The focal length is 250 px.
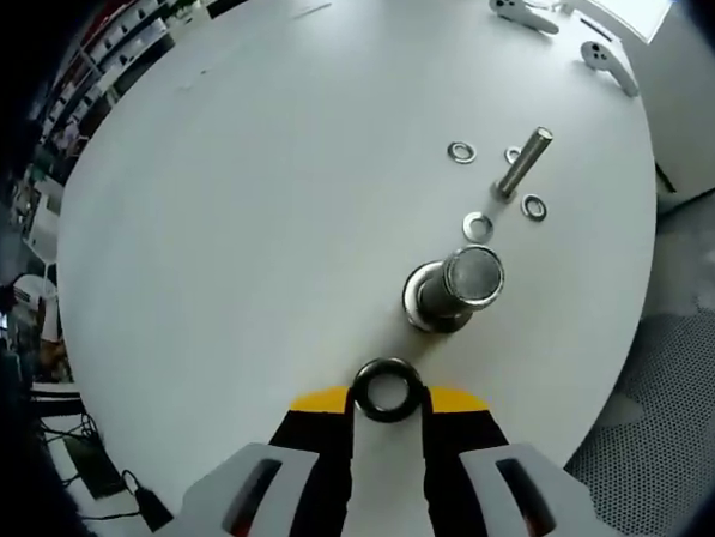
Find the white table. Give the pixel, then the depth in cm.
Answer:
[248, 223], 15.9 cm

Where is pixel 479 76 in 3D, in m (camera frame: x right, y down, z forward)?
(0.111, -0.189, 0.172)

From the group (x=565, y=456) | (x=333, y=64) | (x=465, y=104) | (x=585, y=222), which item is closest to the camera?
(x=565, y=456)

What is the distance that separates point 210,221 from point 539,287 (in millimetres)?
228

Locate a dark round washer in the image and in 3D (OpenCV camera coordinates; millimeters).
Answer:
(387, 390), at (15, 64, 122)

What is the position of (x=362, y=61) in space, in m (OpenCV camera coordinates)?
(-0.002, -0.206, 0.192)

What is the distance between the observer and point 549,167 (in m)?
0.141

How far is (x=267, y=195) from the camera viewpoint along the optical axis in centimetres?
16.2

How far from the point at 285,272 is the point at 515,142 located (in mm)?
189

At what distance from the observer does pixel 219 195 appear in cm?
17.0

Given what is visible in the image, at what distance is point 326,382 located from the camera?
0.422 feet

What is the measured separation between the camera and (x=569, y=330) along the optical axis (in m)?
0.113

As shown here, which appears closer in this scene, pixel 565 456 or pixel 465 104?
pixel 565 456

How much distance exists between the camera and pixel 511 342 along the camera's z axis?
11.9cm

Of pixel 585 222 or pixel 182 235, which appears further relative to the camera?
pixel 182 235

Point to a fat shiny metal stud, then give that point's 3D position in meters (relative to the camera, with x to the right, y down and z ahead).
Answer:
(456, 289), at (0.027, 0.006, 0.066)

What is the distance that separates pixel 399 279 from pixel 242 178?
137mm

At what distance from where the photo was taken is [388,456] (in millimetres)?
114

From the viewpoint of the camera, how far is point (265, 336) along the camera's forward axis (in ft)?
0.457

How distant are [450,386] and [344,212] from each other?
4.59 inches
